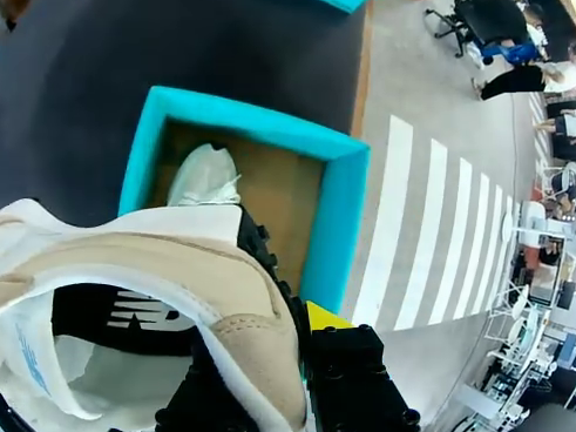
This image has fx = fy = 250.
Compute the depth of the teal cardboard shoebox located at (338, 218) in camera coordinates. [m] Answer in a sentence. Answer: It's about 0.37 metres away.
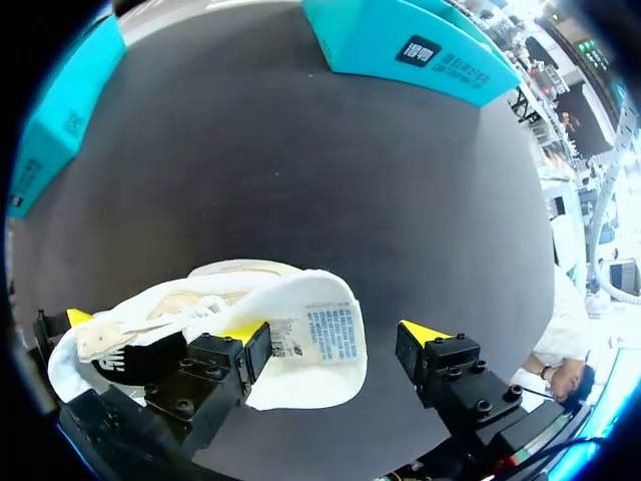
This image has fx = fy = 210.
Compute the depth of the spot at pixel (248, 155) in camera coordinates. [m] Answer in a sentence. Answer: It's about 0.18 metres away.
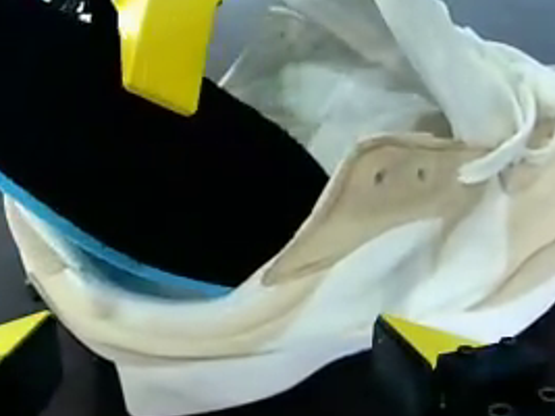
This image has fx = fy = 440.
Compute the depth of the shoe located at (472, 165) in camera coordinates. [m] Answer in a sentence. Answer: It's about 0.12 metres away.
